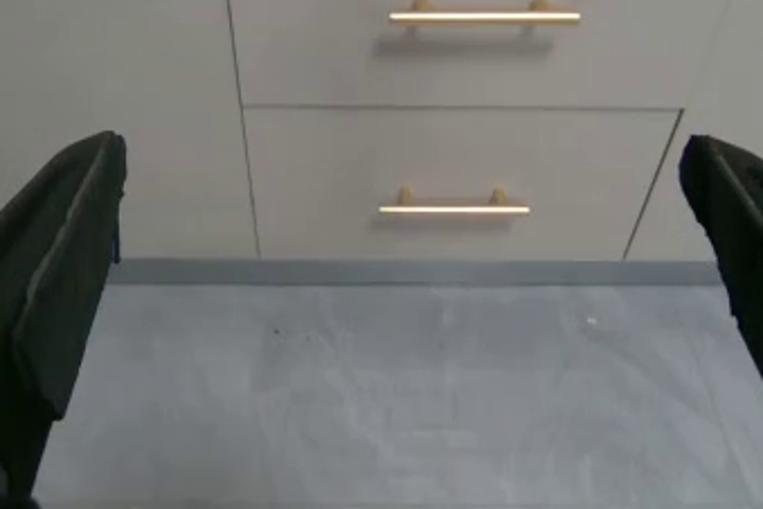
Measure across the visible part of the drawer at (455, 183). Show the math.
True size ≈ 42.8 cm
Endpoints: (253, 183), (649, 183)
Size in pixels = 649 − 253 = 396 px
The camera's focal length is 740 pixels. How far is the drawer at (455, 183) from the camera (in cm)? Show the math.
Depth = focal length × true size / size in pixels = 740 × 42.8 / 396 = 80.0 cm
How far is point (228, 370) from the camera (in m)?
0.779
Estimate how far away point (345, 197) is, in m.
0.793
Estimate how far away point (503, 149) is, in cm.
75.2
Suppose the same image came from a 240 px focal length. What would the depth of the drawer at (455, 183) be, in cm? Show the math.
Depth = focal length × true size / size in pixels = 240 × 42.8 / 396 = 25.9 cm
